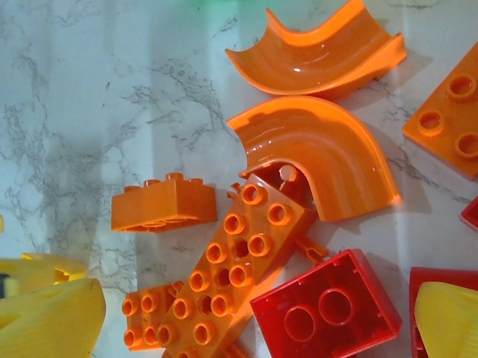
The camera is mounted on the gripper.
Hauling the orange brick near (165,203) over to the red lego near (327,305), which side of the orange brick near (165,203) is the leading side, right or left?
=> Right.
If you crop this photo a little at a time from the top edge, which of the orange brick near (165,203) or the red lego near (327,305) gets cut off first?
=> The orange brick.
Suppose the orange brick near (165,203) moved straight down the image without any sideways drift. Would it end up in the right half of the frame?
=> No.
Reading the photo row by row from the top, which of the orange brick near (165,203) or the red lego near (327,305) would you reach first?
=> The orange brick.
